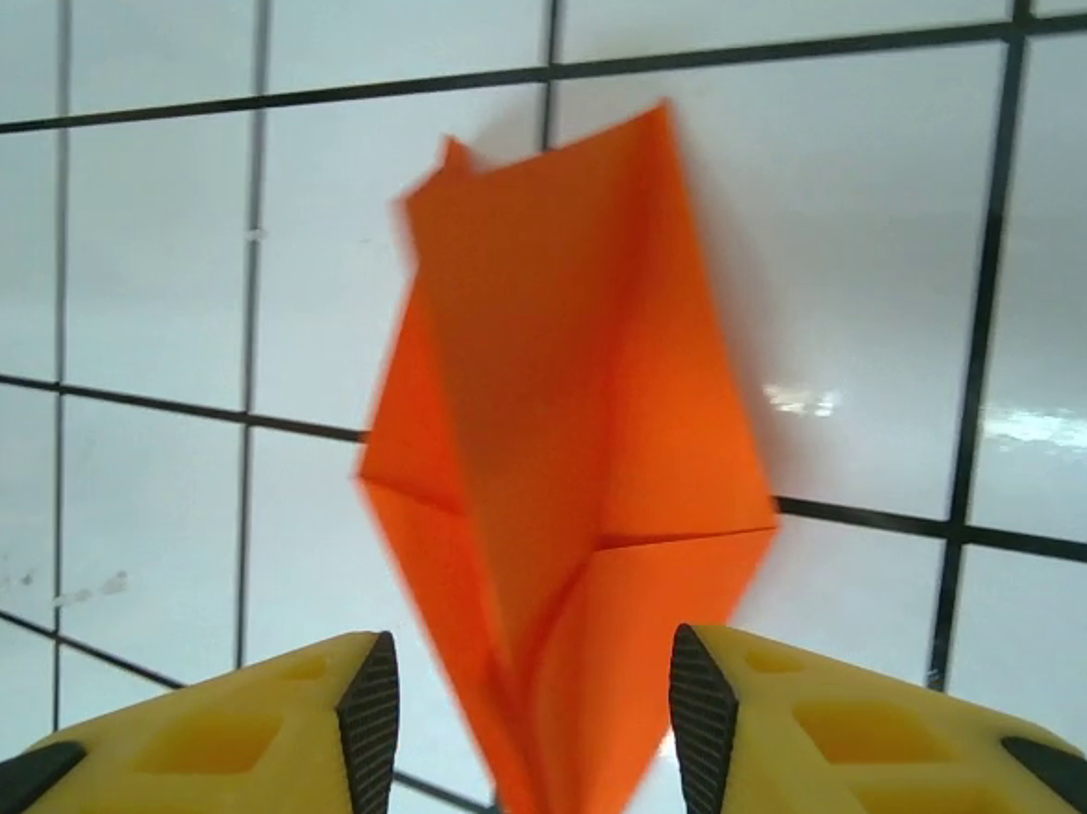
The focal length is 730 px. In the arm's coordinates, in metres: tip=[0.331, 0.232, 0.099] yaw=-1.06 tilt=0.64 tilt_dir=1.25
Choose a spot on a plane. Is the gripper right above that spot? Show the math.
Plane: pixel (565, 500)
Going straight down, the gripper lands at: (696, 540)
Offset right in the image ≈ -0.024 m
Offset up in the image ≈ 0.011 m
Image right, in the arm's axes = (cos(yaw), sin(yaw)) = (cos(-1.06), sin(-1.06)) = (0.489, -0.872)
Image up, in the arm's axes = (-sin(yaw), cos(yaw)) = (0.872, 0.489)
Move = offset right × image right + offset up × image up = -0.024 × (0.489, -0.872) + 0.011 × (0.872, 0.489) = (-0.002, 0.026) m
New position = tip + move = (0.331, 0.232) + (-0.002, 0.026) = (0.329, 0.258) m
Distance to move = √((-0.002)² + 0.026²) = 0.026 m
Lined up (within 0.02 m)? 0.026 ≥ 0.02, so no
